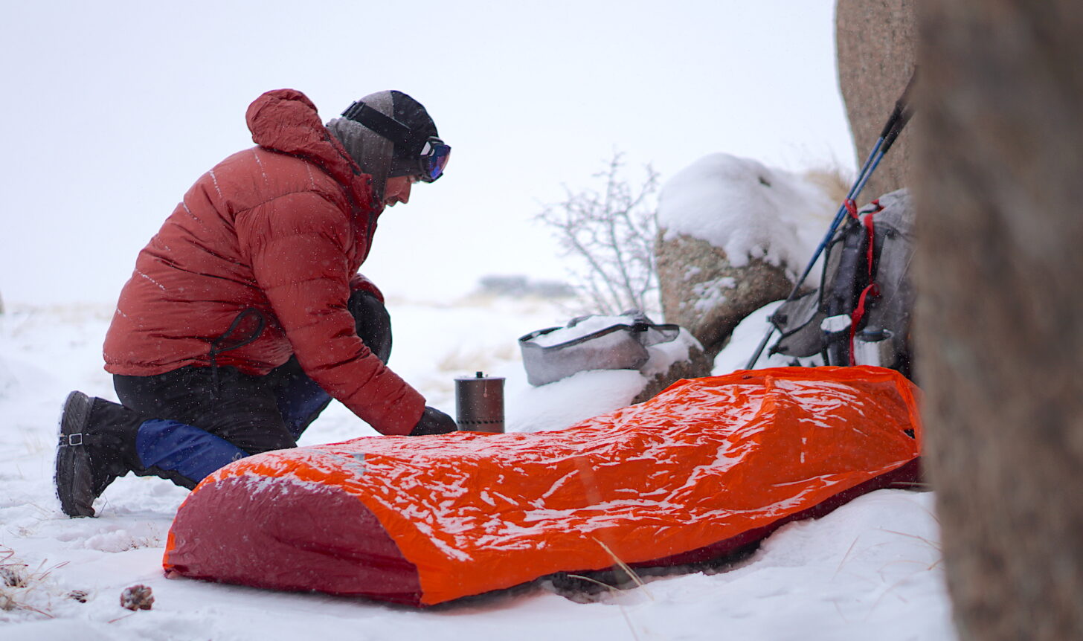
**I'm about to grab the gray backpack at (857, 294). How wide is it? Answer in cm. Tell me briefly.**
To fit around the gray backpack at (857, 294), the fingers should spread 28.8 cm.

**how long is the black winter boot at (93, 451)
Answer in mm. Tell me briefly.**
Lengthwise, the black winter boot at (93, 451) comes in at around 283 mm.

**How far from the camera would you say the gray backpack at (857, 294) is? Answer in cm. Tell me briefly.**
In this image, the depth of the gray backpack at (857, 294) is roughly 294.6 cm.

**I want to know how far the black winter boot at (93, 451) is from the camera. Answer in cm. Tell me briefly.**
From the lens, the black winter boot at (93, 451) is about 233.5 cm away.

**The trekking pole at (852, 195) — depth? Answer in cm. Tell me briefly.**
The trekking pole at (852, 195) appears at a camera distance of 311.9 cm.

